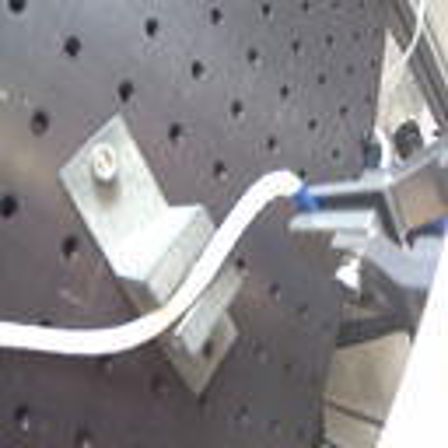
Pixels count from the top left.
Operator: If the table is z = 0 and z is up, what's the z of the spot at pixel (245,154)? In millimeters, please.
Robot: 0 mm.
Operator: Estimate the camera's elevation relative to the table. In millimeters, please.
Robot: 131 mm.
